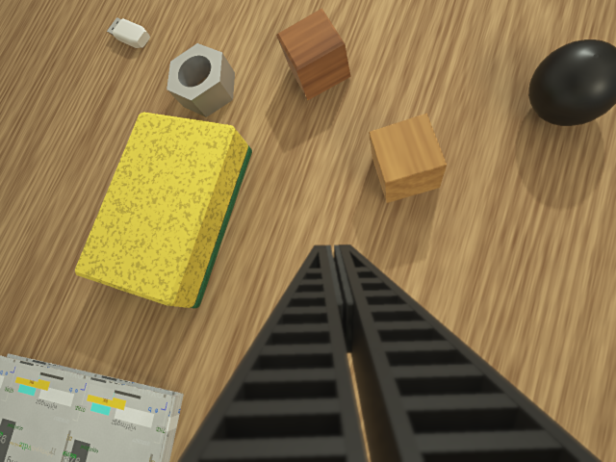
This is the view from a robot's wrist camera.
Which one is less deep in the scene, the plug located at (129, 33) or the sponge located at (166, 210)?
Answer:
sponge
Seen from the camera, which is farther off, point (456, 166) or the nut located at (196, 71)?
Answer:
nut located at (196, 71)
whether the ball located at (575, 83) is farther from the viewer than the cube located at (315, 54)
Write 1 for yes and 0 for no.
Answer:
0
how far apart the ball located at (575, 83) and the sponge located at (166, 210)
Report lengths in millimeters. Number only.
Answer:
213
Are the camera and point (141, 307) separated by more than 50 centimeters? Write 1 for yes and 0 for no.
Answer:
0
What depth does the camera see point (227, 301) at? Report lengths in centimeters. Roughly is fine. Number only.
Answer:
21
